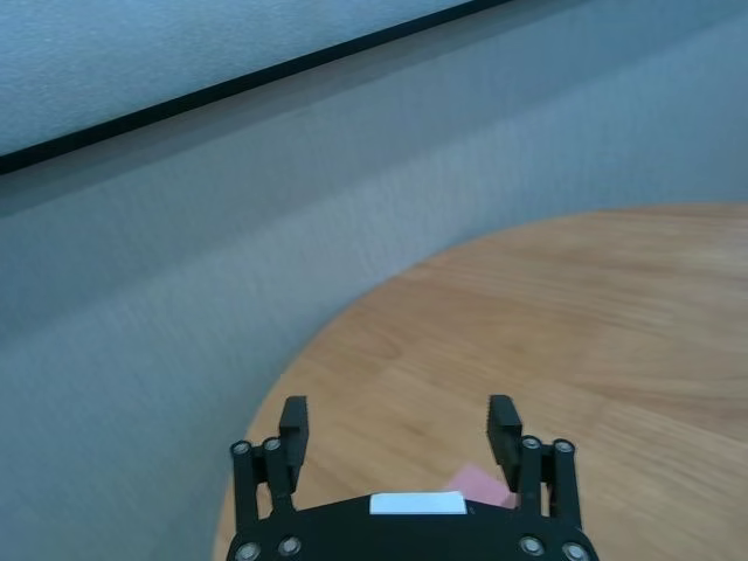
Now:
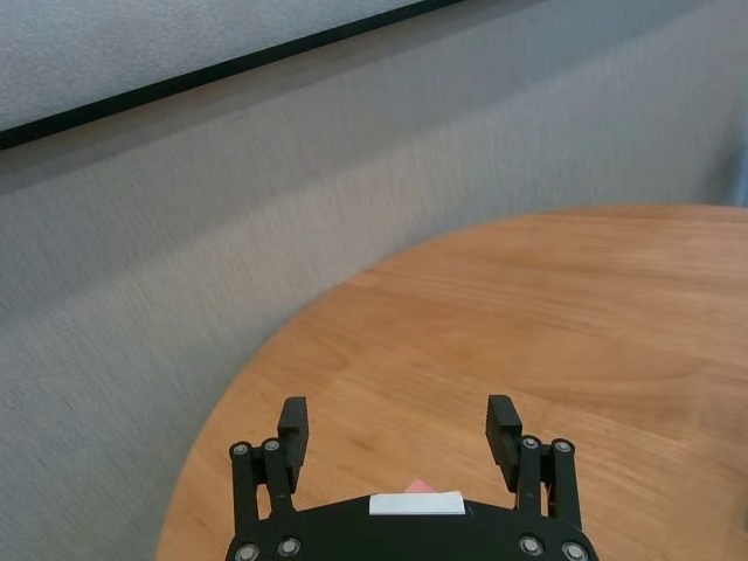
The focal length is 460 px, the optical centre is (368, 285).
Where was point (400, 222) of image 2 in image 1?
[453, 218]
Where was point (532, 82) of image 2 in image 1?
[593, 77]
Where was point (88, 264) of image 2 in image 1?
[161, 250]
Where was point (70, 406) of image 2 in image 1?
[141, 380]
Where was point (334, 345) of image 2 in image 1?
[387, 335]
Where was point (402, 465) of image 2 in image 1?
[453, 451]
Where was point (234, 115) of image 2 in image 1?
[298, 111]
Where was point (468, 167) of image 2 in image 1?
[523, 164]
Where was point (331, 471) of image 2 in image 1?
[383, 453]
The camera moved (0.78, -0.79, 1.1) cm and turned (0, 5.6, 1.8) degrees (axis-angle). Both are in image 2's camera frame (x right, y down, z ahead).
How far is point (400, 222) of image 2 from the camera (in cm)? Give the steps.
In image 1: (453, 218)
Lens distortion: small
Without the rotation = (453, 218) rotated by (0, -5.6, -1.8) degrees = (405, 217)
Parallax in x = 405 - 400 = 5 px, too small to triangulate
Depth by eye ≈ 55.6 cm
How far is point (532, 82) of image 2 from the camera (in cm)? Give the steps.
In image 1: (593, 77)
Lens distortion: small
Without the rotation = (593, 77) rotated by (0, -5.6, -1.8) degrees = (533, 79)
Parallax in y = 79 - 82 = -3 px, too small to triangulate
Depth by eye ≈ 61.4 cm
